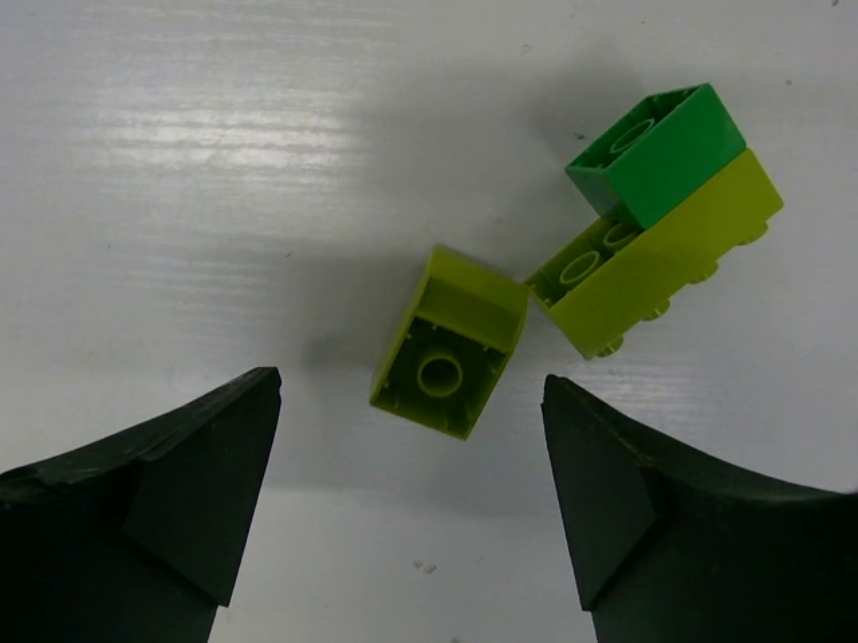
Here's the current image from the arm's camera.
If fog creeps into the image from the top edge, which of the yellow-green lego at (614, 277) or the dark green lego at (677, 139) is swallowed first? the dark green lego
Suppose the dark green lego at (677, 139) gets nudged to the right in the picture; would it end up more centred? no
